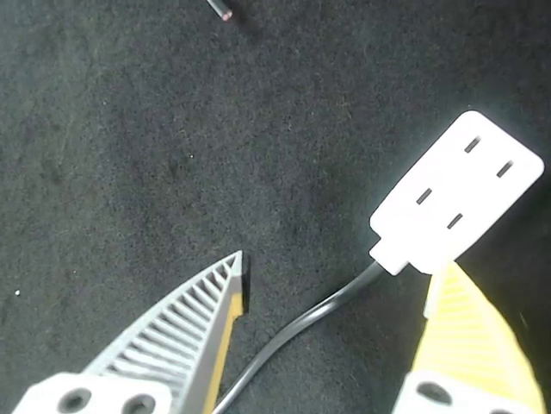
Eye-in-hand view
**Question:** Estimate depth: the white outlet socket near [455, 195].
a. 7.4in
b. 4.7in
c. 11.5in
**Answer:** b

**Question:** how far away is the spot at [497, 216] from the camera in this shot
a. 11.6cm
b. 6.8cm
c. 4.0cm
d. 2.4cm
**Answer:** a

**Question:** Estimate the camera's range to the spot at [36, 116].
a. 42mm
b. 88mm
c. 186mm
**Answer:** c

